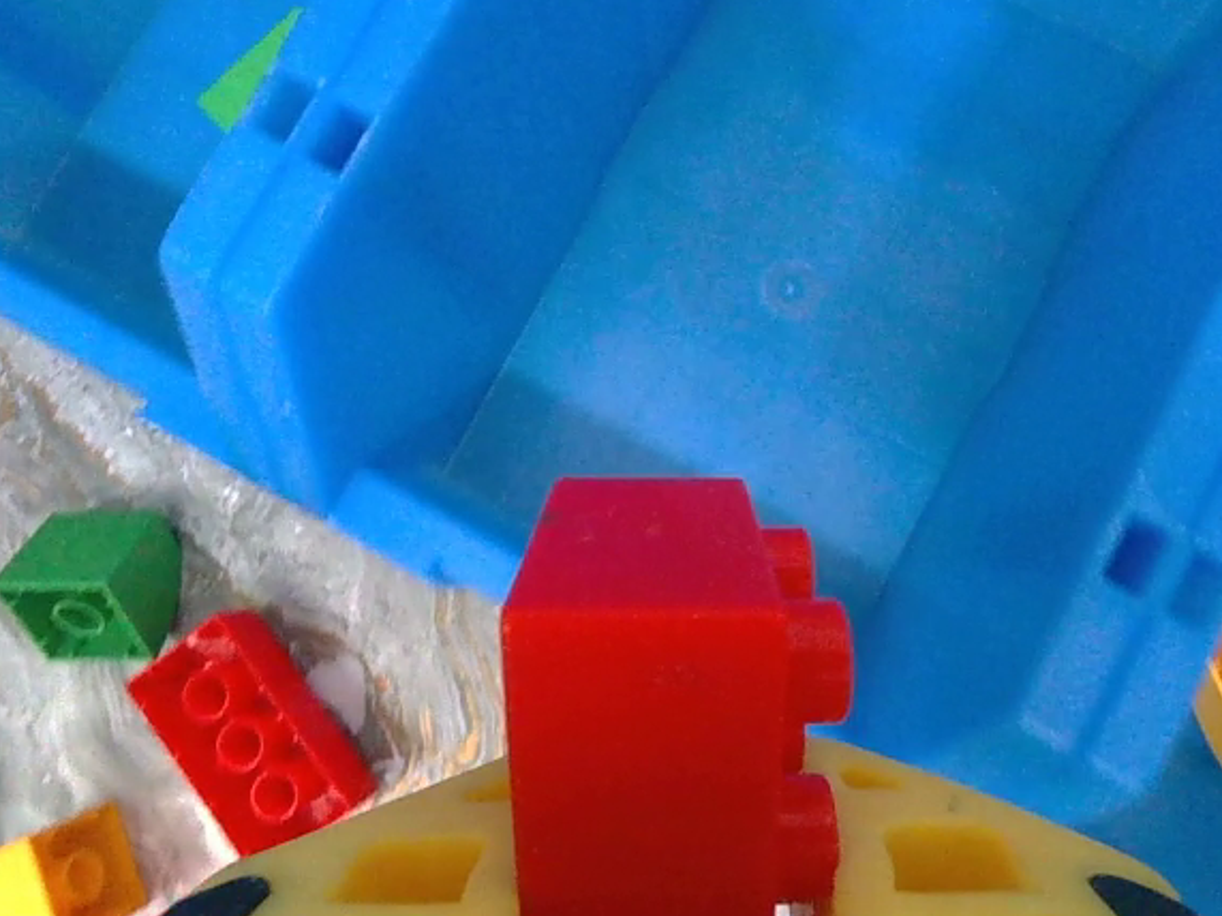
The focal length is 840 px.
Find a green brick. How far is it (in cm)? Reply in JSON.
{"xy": [93, 585], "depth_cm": 21.3}
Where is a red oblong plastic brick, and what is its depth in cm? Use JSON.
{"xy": [225, 698], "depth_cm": 21.9}
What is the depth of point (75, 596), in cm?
22.1
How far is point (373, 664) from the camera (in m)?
0.239
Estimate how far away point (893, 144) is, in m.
0.245
